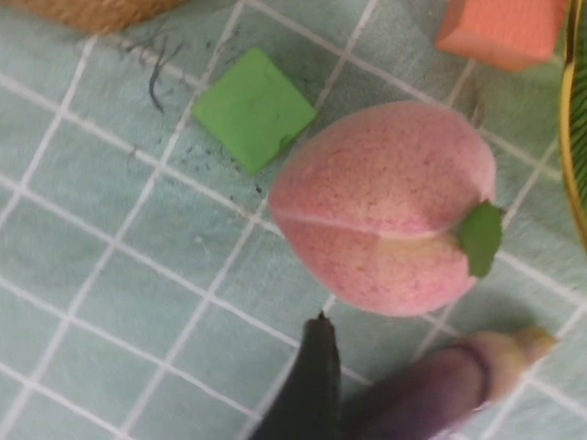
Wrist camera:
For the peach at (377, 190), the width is 2.9 in.
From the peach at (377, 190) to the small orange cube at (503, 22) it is 3.2 in.
